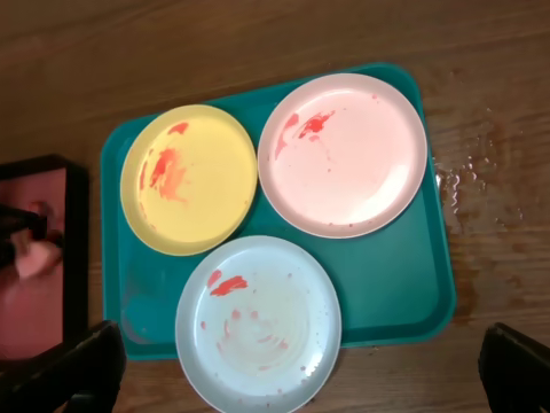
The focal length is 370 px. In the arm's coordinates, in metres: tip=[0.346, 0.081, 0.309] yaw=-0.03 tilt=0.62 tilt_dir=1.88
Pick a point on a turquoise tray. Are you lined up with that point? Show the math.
Turquoise tray: at (395, 281)
Going straight down, the gripper lands at: (368, 280)
Error right in the picture ≈ 0.028 m
Error up in the picture ≈ 0.000 m
Picture right, in the arm's axes = (cos(yaw), sin(yaw)) = (cos(-0.03), sin(-0.03)) = (1.000, -0.030)
Picture up, in the arm's axes = (-sin(yaw), cos(yaw)) = (0.030, 1.000)
Move = error right × picture right + error up × picture up = 0.028 × (1.000, -0.030) + 0.000 × (0.030, 1.000) = (0.028, -0.001) m
New position = tip + move = (0.346, 0.081) + (0.028, -0.001) = (0.374, 0.080) m
Length of the move = √(0.028² + (-0.001)²) = 0.028 m
Lined up (within 0.02 m)? 0.028 ≥ 0.02, so no
